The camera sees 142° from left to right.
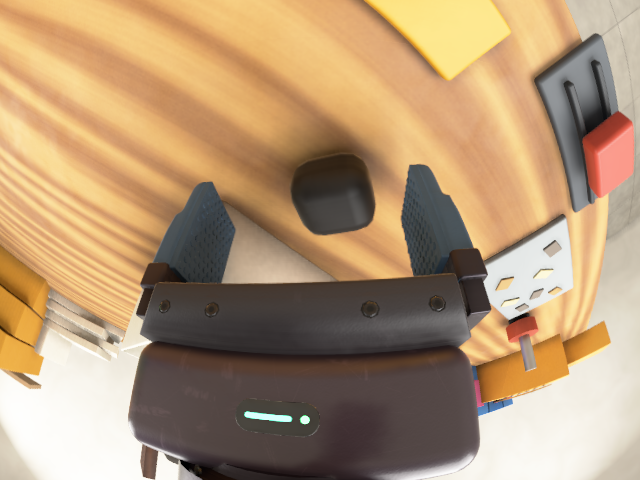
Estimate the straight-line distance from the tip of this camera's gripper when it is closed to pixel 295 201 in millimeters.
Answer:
17

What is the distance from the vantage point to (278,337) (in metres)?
0.060

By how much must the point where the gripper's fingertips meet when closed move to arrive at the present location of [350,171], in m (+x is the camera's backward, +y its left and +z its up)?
(-0.001, -0.020, 0.015)

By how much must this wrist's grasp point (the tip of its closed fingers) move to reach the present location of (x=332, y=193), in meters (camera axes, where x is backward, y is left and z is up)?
(-0.004, -0.011, 0.004)

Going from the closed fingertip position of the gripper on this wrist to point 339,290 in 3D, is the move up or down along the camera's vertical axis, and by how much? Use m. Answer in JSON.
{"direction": "down", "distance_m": 0.034}

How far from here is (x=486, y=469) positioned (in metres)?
1.195

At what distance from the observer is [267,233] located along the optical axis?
207 millimetres

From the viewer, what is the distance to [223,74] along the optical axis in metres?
0.114

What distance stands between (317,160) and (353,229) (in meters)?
0.046

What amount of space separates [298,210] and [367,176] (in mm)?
44

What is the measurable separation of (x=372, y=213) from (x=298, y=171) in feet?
0.162

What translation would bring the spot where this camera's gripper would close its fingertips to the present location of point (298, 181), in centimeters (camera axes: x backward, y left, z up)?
(-0.9, 0.7, 1.1)

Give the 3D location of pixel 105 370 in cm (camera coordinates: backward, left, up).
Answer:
(-138.6, 173.0, -105.2)

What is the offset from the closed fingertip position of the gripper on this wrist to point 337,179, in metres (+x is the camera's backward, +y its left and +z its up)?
(-0.002, -0.014, 0.011)

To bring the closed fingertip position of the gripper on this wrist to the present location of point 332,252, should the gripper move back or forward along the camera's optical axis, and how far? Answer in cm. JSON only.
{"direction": "forward", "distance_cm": 10.0}

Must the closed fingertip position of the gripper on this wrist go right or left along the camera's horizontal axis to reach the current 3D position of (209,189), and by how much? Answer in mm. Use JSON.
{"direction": "left", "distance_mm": 49}

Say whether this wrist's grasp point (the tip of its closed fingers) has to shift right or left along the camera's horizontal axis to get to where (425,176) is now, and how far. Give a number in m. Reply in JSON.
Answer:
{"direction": "right", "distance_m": 0.050}

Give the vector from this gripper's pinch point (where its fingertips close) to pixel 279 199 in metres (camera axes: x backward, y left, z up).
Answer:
(-0.055, 0.025, 0.009)

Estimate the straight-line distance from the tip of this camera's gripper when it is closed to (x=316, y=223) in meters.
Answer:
0.024

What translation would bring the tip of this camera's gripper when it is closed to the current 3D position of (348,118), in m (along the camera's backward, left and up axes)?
(-0.005, -0.021, 0.048)
